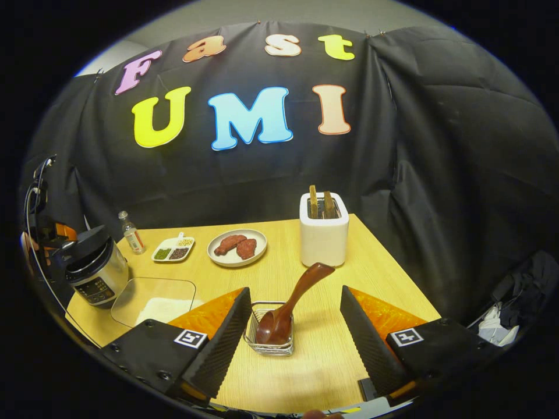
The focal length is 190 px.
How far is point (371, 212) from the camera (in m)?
0.922
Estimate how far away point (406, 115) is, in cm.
70.9
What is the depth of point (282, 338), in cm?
22.2
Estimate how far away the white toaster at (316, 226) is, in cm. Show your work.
Actual size ≈ 11.8 cm
Edges: (300, 226), (348, 226)
Size in the image = 348 - 300 = 48 px
Depth = focal length × actual size / size in the image = 190 × 11.8 / 48 = 46.7 cm
